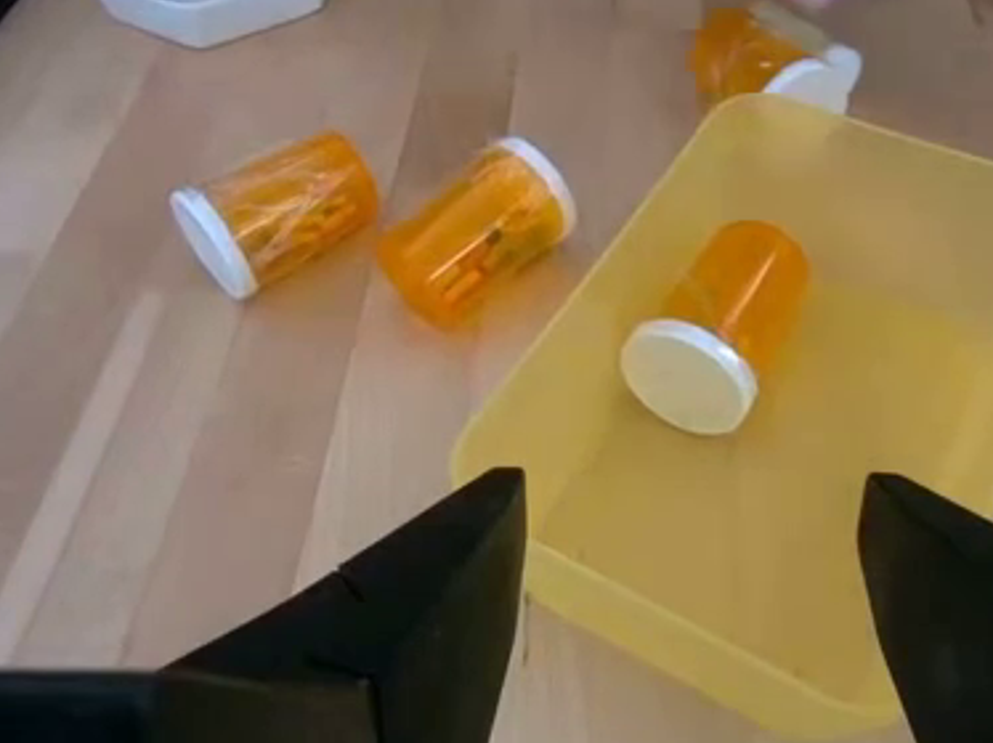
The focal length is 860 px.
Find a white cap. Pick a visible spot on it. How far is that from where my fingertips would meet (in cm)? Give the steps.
Where the fingertips would meet: pixel (698, 518), depth ≈ 11.0 cm
White cap: pixel (691, 380), depth ≈ 27.9 cm
Ahead = object depth − fingertip depth = 27.9 − 11.0 = 16.9 cm
Right of the fingertips ≈ 1.4 cm
Down from the fingertips ≈ -1.5 cm
Total distance = √(ahead² + right² + down²) = √(16.9² + 1.4² + (-1.5)²) = 17.0 cm
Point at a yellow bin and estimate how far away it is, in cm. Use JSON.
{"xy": [691, 529], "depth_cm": 27.7}
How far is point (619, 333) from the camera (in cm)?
29.0
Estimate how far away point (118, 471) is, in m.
0.296
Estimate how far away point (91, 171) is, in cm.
39.2
